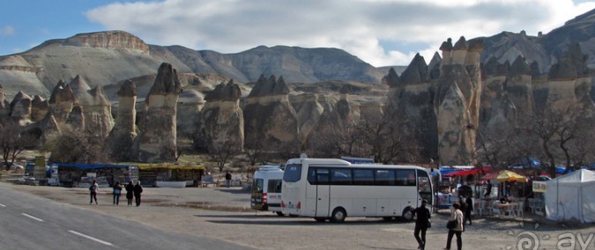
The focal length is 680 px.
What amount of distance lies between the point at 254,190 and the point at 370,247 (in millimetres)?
14091

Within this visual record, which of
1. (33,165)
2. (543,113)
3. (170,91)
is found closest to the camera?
(543,113)

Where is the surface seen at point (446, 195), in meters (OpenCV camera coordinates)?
(6.56, 3.13, 29.93)

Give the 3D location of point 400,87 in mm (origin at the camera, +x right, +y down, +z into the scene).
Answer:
(9876, -3587, 65119)

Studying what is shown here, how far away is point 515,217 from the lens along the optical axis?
24.4m

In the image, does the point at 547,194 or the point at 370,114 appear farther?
the point at 370,114

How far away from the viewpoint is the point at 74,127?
7366cm

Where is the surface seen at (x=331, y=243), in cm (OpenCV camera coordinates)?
(83, 286, 1650)

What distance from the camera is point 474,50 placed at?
59559mm

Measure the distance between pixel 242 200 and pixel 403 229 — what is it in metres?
16.8

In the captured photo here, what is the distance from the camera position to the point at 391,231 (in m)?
20.7

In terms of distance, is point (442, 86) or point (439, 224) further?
point (442, 86)

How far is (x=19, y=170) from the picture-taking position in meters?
64.1

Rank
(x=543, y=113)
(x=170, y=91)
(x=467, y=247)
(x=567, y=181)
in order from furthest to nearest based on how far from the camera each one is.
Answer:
(x=170, y=91), (x=543, y=113), (x=567, y=181), (x=467, y=247)

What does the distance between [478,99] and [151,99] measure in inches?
1162

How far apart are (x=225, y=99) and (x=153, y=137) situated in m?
14.6

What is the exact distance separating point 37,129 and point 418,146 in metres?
47.1

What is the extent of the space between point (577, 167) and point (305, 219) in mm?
12606

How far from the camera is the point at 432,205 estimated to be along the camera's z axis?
25352 millimetres

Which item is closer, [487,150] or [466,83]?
[487,150]

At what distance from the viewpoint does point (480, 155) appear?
123 ft

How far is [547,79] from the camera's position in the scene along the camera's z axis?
70073 mm

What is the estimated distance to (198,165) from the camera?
5737 cm
